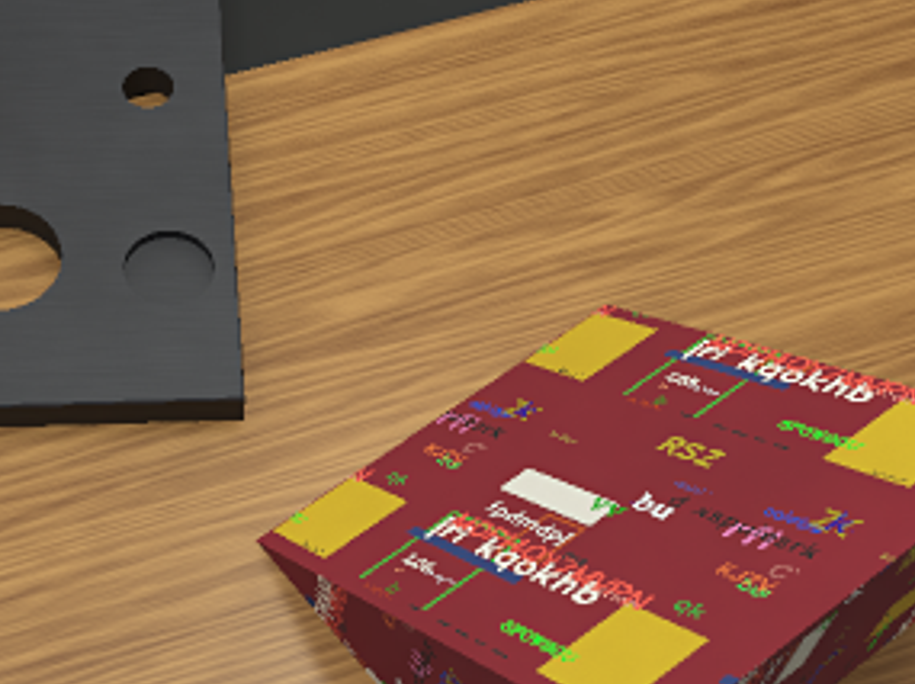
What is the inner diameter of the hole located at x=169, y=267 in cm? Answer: 2.2
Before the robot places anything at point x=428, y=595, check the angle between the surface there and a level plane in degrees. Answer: 40
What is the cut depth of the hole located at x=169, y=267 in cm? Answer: 0.3
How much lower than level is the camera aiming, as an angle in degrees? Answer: 57
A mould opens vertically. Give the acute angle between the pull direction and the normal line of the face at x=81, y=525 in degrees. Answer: 0
